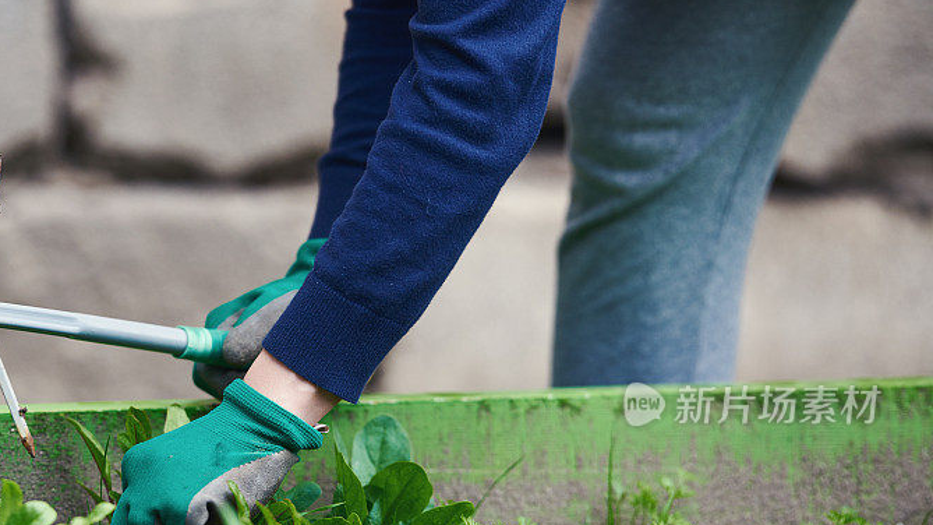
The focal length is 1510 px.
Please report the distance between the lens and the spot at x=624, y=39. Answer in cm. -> 147.0 centimetres
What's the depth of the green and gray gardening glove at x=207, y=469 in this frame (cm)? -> 105.4 centimetres
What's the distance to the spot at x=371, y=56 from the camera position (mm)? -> 1317 millimetres
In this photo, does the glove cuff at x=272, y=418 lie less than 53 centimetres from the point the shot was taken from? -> no
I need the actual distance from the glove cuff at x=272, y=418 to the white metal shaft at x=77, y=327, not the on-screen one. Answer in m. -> 0.168 metres
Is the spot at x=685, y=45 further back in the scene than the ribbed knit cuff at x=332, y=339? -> yes
